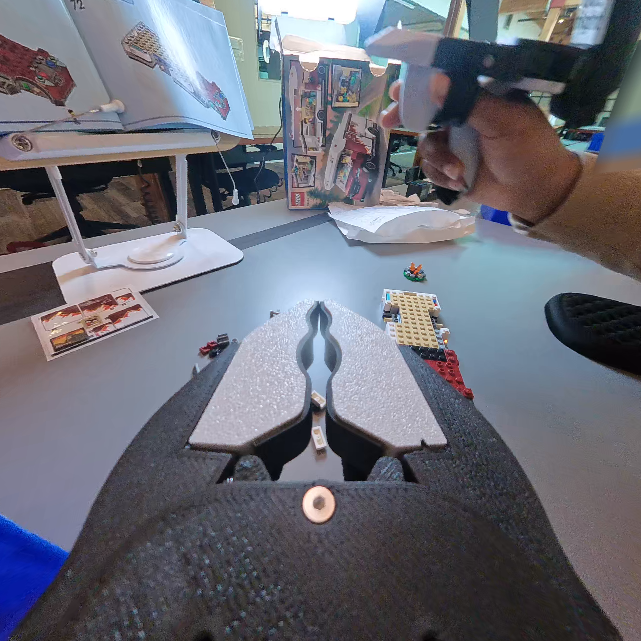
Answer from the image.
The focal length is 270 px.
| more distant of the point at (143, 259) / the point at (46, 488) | point at (143, 259) |
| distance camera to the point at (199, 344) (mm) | 275 |
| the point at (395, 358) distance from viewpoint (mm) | 91 |
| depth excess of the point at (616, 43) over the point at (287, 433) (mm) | 108 |
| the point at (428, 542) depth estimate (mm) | 45 |
